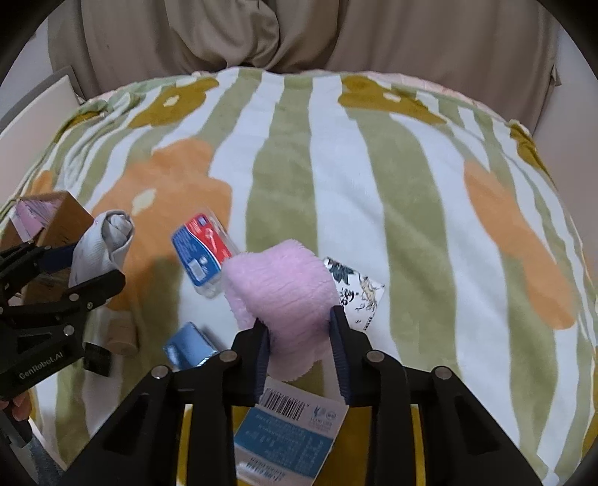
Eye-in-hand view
Along the viewing axis, the point at (415, 116) lies beyond the small blue box located at (187, 348) by 7.4 inches.
Along the viewing axis, the point at (179, 314) lies beyond the pink fluffy roll located at (280, 284) by 3.1 inches.
Along the viewing axis, the point at (242, 156) lies beyond the printed tissue pack located at (355, 292) by 3.7 inches.
Along the viewing axis, the point at (125, 114) lies beyond the point at (272, 405) by 12.4 inches.
From the lens, the point at (156, 134) is about 13.7 inches away.
